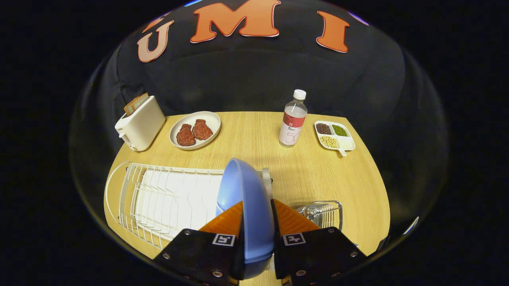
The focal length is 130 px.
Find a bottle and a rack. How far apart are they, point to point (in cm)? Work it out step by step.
Bottle: at (292, 118), depth ≈ 28.8 cm
Rack: at (159, 198), depth ≈ 24.8 cm
Difference in the image plane ≈ 41.9 cm
Depth difference = 28.8 − 24.8 = 4.0 cm
Distance = √(difference in the image plane² + depth difference²) = √(41.9² + 4.0²) = 42.1 cm
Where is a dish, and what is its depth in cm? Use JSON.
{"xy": [209, 119], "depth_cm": 44.8}
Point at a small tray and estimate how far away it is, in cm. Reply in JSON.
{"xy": [335, 136], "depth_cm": 38.7}
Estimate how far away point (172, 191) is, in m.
0.266
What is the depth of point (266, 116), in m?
0.474
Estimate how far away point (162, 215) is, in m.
0.218
